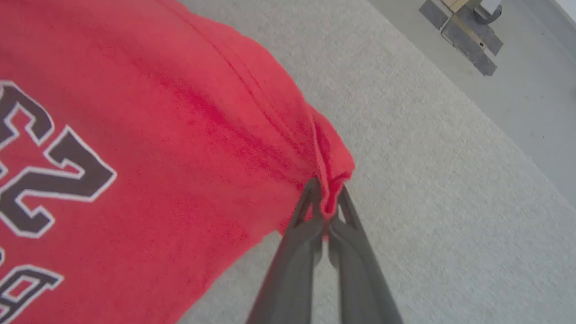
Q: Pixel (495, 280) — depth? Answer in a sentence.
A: That's 8.8 inches.
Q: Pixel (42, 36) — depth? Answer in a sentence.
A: That's 7.2 inches.
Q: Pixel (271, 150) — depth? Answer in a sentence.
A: That's 7.3 inches.
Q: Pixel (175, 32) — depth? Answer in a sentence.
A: That's 7.2 inches.
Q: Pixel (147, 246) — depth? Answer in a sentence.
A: That's 7.3 inches.
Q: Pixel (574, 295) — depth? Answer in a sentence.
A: That's 9.3 inches.
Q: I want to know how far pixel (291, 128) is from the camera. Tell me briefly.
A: 7.2 inches, roughly.
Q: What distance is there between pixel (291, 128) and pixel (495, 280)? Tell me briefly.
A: Around 8.9 inches.
